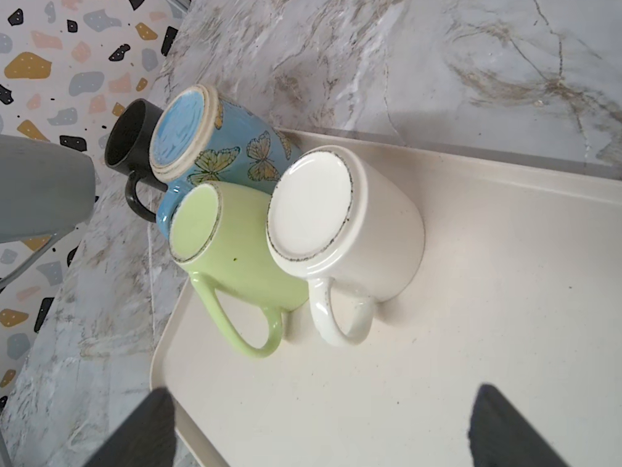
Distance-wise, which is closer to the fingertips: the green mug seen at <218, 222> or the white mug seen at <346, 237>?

white mug

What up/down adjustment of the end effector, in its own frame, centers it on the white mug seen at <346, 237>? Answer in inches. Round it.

2 down

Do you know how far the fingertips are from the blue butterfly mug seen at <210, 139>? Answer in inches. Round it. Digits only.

10

